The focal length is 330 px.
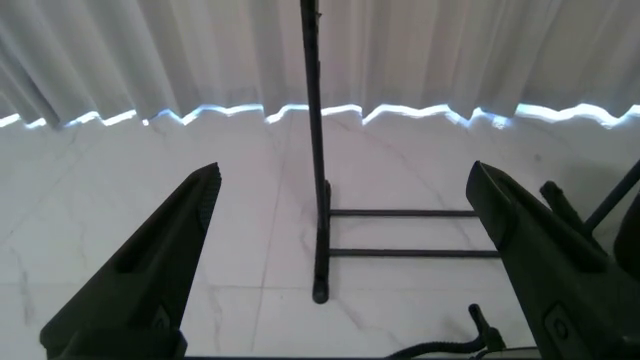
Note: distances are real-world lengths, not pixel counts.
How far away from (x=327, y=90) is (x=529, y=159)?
794mm

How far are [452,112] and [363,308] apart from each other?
95.8 cm

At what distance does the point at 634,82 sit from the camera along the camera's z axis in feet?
4.039

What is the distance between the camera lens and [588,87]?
128.5 centimetres

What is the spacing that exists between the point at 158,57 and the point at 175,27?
5.09 inches

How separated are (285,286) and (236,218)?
289 millimetres

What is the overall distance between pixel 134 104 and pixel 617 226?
1.734 metres

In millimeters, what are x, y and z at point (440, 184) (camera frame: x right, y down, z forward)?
(415, 16, 1085)

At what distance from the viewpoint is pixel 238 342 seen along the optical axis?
2.410 ft

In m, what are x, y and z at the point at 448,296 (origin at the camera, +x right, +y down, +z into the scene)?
(0.328, 0.292, 0.802)

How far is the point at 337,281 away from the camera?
33.31 inches

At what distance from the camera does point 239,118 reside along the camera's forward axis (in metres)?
1.420

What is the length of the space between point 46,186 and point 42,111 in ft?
1.371

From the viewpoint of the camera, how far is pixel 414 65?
125.5cm

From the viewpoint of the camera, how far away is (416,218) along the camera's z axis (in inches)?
38.71

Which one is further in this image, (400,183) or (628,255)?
(400,183)

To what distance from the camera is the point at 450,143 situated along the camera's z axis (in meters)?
1.244

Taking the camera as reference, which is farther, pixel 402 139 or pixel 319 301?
pixel 402 139

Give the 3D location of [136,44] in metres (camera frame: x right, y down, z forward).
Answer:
(-0.683, -0.512, 1.216)

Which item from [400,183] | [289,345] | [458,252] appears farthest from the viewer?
[400,183]

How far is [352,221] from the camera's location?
0.986 metres

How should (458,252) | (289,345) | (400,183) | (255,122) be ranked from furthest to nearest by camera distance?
(255,122) > (400,183) > (458,252) > (289,345)

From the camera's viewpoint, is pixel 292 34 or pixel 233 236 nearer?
pixel 233 236
